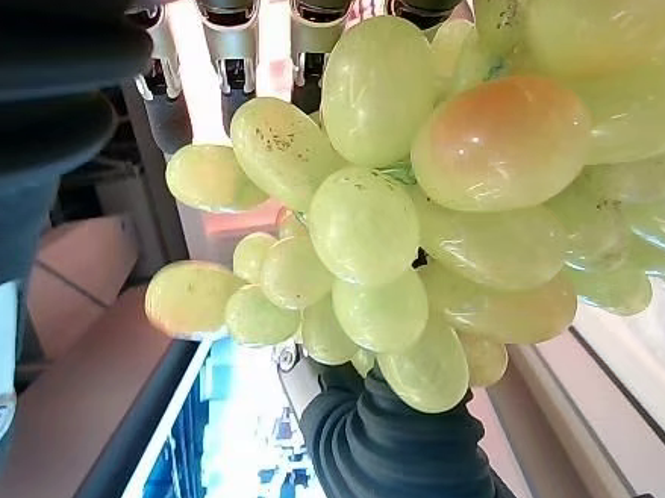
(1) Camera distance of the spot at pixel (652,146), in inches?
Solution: 3.4 inches
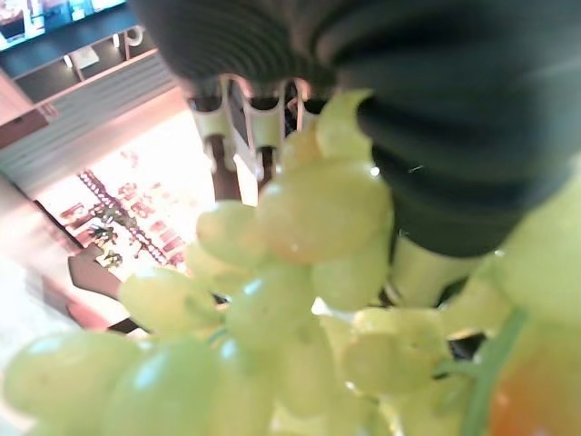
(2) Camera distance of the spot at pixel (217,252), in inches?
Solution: 3.1 inches
